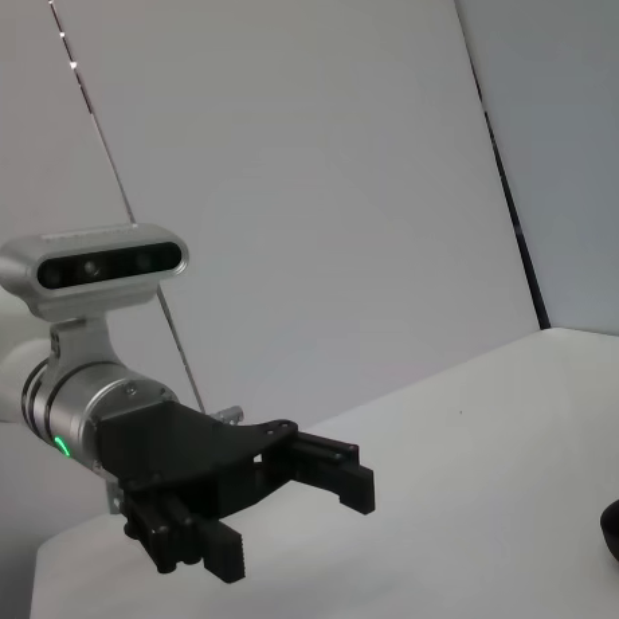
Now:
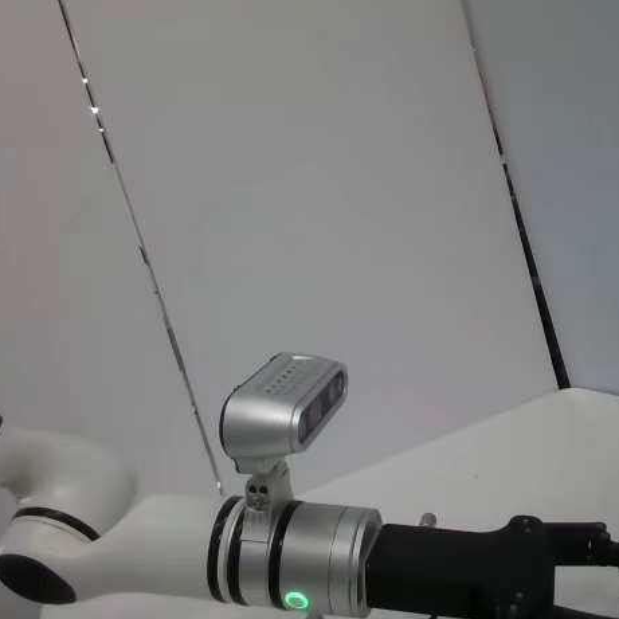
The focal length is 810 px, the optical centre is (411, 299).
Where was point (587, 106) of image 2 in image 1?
[563, 48]
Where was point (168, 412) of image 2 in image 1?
[158, 362]
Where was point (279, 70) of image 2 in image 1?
[255, 18]
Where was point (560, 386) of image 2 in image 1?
[541, 326]
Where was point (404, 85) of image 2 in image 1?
[381, 31]
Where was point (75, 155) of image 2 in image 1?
[54, 107]
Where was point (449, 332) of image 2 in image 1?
[432, 278]
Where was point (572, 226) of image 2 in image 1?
[551, 169]
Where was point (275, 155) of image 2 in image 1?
[255, 104]
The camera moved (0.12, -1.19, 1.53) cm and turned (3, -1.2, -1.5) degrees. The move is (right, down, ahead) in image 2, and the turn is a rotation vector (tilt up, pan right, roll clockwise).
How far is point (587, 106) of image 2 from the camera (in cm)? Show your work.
Same point in image 1: (563, 48)
Lens distortion: small
Without the rotation = (563, 48) rotated by (-3, 1.2, 1.5) degrees = (584, 97)
Disparity in y = 97 - 106 = -9 px, too small to triangulate
Depth ~ 76.7 cm
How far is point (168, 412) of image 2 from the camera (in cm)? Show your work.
Same point in image 1: (158, 362)
Lens distortion: small
Without the rotation = (158, 362) rotated by (-3, 1.2, 1.5) degrees = (173, 398)
Disparity in y = 398 - 412 = -14 px
Pixels from centre = 398 - 299 = 99 px
Depth = (focal length * move down - pixels from centre * move ahead) / disparity = (810 * (-1.19) - 99 * 1.53) / (-14) = (-963.9 - 151.47) / (-14) = -1115.37 / (-14) = 79.7 cm
